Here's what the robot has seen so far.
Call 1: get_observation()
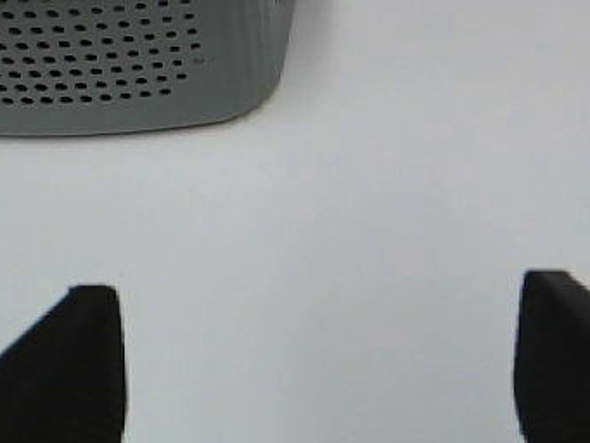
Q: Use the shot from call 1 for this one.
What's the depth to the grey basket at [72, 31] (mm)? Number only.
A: 401
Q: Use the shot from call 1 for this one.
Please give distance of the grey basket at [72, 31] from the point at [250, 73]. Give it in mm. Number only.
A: 96
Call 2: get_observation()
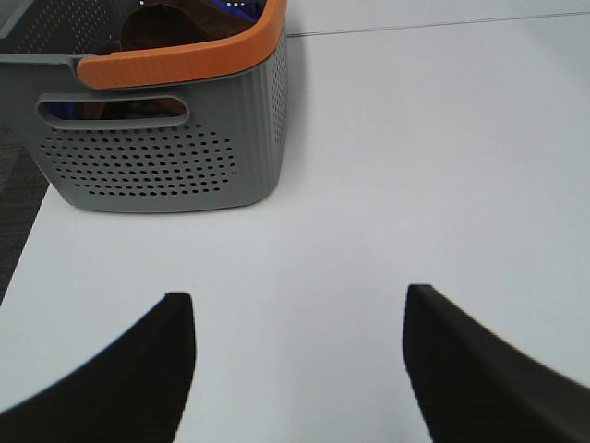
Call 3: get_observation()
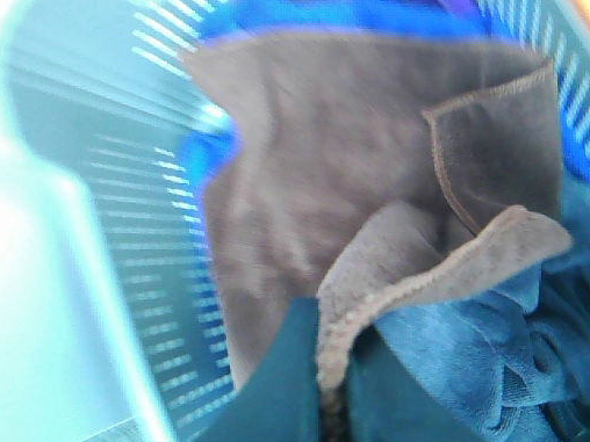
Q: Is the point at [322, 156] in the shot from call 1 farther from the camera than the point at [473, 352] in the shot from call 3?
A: yes
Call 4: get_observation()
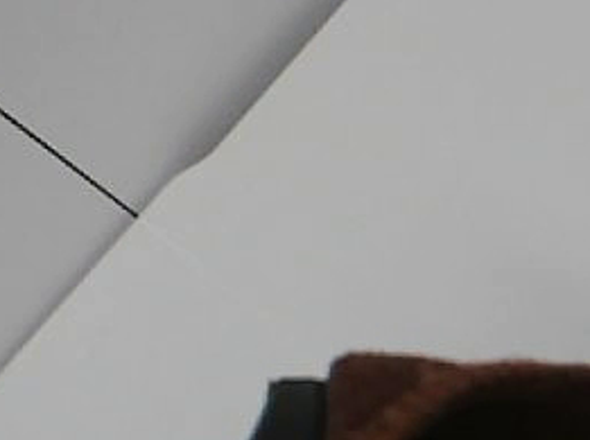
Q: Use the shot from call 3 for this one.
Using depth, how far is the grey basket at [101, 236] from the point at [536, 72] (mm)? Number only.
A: 248
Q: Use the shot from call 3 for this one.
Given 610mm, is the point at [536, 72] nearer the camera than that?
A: yes
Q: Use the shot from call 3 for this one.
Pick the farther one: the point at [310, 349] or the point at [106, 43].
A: point at [106, 43]
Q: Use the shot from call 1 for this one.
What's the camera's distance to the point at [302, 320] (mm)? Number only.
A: 406
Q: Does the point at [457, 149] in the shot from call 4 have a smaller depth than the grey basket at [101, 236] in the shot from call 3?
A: no
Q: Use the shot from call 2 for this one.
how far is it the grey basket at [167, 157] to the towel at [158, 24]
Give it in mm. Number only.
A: 172
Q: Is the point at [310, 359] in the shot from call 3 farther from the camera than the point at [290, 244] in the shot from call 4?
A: no
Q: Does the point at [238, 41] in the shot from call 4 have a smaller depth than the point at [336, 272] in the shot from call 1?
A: no
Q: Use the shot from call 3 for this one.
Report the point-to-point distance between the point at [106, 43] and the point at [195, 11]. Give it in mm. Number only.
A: 59
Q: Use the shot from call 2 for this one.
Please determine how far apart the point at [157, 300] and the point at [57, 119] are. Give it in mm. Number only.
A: 175
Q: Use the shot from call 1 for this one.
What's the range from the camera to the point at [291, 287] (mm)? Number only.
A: 416
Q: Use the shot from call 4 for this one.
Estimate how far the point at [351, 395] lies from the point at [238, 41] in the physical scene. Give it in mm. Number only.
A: 1012
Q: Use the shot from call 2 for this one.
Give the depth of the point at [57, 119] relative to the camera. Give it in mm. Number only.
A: 371
